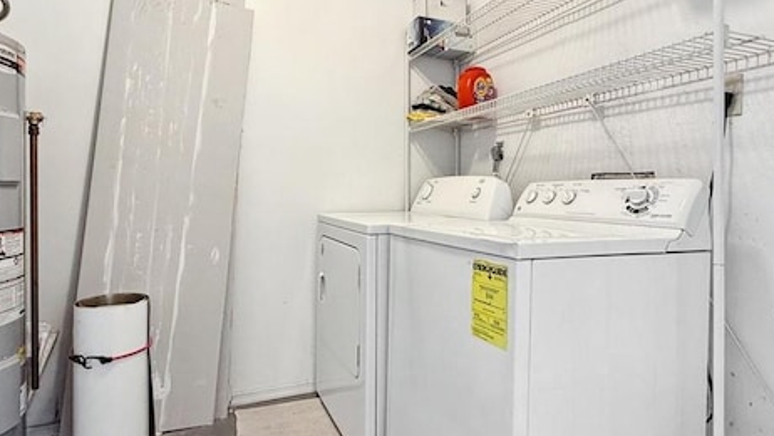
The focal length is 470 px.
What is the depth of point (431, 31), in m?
2.494
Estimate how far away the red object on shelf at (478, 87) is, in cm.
238.9
